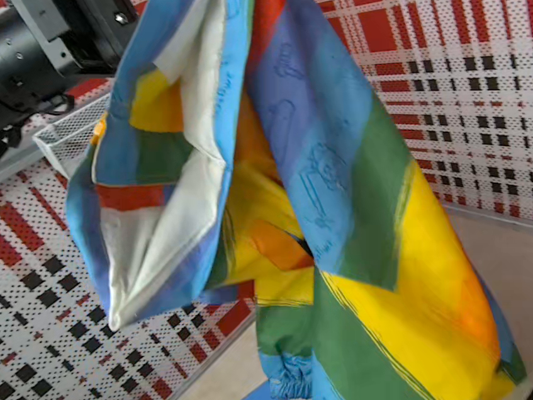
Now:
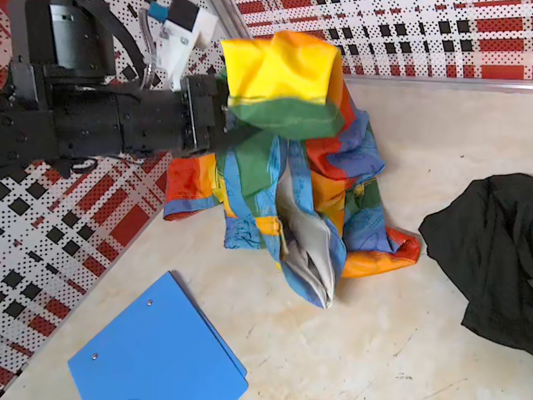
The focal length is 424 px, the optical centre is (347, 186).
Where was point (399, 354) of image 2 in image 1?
out of view
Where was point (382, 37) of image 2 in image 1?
[490, 177]
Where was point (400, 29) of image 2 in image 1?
[509, 174]
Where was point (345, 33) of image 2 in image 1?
[453, 167]
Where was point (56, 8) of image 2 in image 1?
moved
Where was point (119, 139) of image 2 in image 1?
moved
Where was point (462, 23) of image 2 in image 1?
out of view
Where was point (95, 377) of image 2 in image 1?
out of view
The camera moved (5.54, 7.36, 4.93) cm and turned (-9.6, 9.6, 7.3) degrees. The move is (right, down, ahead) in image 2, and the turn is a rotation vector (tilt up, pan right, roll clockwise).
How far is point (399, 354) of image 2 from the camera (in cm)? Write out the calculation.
Match in image 1: out of view, so can't triangulate
Estimated depth ≈ 43.3 cm
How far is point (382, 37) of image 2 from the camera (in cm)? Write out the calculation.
Match in image 1: (490, 177)
Lens distortion: small, but non-square pixels can throw off triangulation
Estimated depth ≈ 75.3 cm
